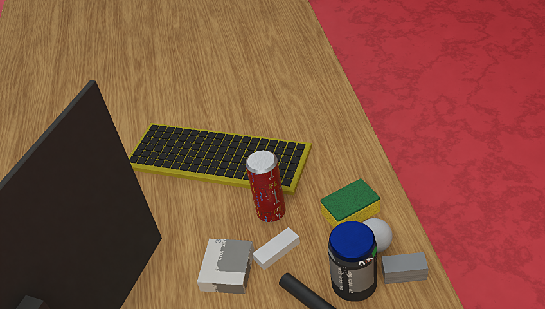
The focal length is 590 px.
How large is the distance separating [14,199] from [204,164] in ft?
1.793

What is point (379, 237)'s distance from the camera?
0.933 m

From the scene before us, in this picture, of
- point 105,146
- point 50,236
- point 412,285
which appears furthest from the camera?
point 412,285

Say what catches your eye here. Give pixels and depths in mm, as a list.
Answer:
- sponge [350,203]: 1001 mm
- keyboard [214,155]: 1164 mm
- can [266,185]: 972 mm
- jar [353,261]: 835 mm

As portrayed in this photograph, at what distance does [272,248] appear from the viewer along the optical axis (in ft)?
3.220

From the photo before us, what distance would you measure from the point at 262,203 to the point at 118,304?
0.292 meters

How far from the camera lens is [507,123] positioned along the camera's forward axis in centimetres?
211.6

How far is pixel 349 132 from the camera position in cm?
118.1

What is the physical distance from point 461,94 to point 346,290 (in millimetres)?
1565

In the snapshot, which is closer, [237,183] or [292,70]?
[237,183]

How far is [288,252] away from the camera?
0.994 m

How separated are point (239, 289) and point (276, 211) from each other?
0.509 feet

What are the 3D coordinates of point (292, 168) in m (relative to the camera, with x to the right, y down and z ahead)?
(0.037, 0.026, 1.108)

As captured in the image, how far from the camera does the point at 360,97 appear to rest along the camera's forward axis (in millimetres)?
2321

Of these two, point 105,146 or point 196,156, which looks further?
point 196,156

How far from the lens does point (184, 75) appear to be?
4.564ft

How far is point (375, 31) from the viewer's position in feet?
8.619

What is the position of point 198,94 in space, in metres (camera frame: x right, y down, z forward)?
(-0.168, -0.136, 1.334)
